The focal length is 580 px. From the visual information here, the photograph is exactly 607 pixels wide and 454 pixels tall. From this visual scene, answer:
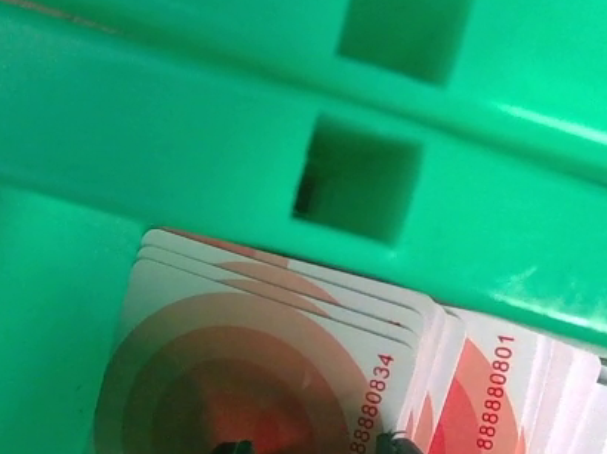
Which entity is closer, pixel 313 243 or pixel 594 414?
pixel 313 243

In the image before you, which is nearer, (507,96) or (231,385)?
(507,96)

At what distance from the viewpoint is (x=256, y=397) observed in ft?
0.327

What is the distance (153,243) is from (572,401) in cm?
8.0

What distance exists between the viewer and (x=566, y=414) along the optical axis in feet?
0.338

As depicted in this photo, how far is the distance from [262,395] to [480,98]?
73mm

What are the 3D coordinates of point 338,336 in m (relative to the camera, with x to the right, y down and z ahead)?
(0.006, 0.019, 0.099)

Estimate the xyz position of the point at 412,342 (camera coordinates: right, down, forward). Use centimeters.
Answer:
(1.8, 2.0, 9.7)

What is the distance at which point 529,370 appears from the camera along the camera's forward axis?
4.00 inches

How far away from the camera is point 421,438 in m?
0.101

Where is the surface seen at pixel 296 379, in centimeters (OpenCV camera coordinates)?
(-0.1, 2.6, 9.9)

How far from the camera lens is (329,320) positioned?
0.099 m

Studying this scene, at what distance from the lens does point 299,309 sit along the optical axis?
9.9cm

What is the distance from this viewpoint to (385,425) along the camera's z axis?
0.098m

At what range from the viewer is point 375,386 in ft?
0.322

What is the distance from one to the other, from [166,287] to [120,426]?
0.027 m

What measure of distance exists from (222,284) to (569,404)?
66 millimetres

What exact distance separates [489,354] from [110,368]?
0.222 ft

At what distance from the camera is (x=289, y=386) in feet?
0.325
